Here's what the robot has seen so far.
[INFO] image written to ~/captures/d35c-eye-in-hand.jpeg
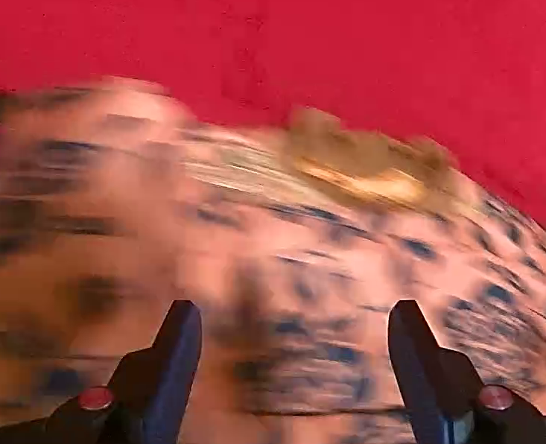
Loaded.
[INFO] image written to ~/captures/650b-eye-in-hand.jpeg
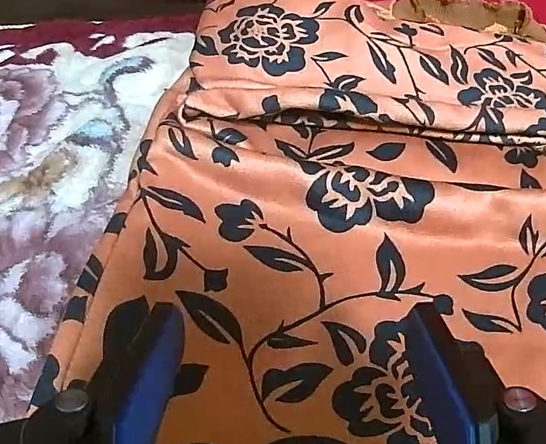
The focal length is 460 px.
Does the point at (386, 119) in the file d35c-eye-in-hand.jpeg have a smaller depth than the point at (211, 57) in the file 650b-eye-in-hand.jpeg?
No
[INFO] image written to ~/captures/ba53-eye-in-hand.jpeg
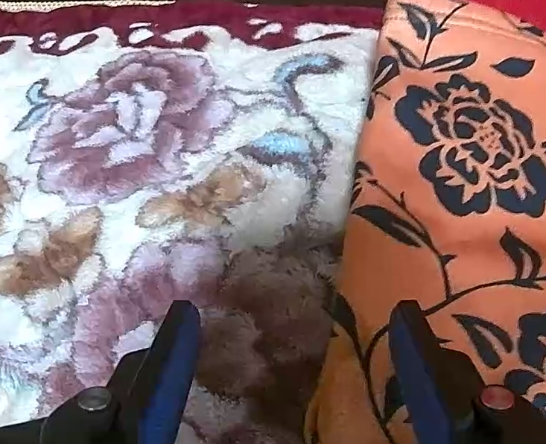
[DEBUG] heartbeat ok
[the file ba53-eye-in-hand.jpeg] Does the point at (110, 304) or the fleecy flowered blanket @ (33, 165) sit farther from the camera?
The fleecy flowered blanket @ (33, 165)
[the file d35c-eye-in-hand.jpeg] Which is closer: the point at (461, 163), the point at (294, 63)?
The point at (294, 63)
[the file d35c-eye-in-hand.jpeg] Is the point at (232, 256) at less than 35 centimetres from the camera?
Yes
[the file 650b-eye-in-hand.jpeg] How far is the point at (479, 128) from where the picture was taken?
24.3 centimetres
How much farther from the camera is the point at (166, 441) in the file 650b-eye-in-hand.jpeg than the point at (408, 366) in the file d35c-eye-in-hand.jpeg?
5.5 centimetres
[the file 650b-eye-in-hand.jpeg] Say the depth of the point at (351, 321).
19.6 centimetres
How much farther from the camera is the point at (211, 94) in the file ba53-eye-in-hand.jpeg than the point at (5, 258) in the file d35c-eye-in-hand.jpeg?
7.1 centimetres
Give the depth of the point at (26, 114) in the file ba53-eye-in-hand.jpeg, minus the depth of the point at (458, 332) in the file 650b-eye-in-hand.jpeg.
8.9 centimetres
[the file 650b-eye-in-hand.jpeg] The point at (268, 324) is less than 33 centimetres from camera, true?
Yes
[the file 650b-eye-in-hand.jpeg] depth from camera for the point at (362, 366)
18.4 centimetres
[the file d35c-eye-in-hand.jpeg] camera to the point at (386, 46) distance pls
32.3 centimetres
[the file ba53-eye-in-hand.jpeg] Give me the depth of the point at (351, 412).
12.0 centimetres
